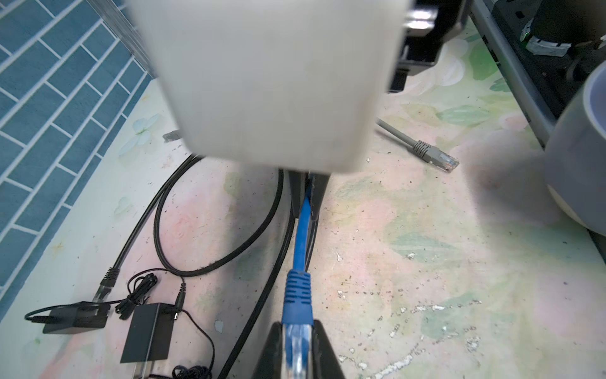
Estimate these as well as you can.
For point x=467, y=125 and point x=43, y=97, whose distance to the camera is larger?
I think point x=43, y=97.
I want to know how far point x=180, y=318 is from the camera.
Looks like 23.5 centimeters.
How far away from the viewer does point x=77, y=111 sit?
That's 45.9 centimeters.
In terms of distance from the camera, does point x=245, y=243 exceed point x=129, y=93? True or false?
False
